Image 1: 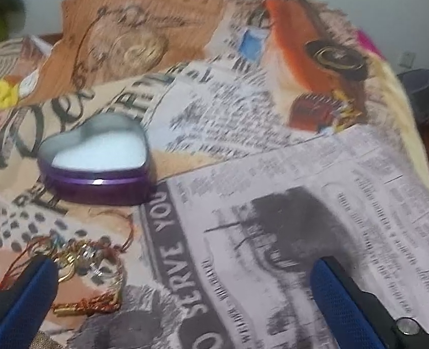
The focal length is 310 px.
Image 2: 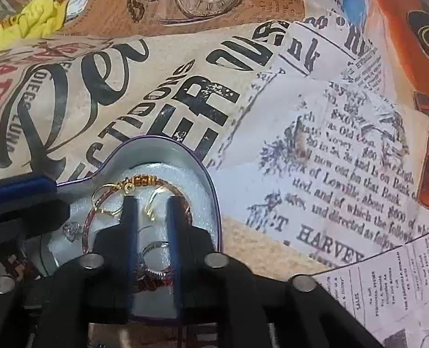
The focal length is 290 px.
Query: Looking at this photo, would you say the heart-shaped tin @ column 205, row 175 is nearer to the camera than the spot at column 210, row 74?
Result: yes
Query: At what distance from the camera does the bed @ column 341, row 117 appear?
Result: 199 millimetres
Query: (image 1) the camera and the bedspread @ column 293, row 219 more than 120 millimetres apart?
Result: yes
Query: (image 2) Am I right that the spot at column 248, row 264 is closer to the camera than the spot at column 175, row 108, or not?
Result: yes
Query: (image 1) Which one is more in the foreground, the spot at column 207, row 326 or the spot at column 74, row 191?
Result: the spot at column 207, row 326
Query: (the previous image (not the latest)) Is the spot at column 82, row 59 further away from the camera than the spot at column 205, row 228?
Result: yes
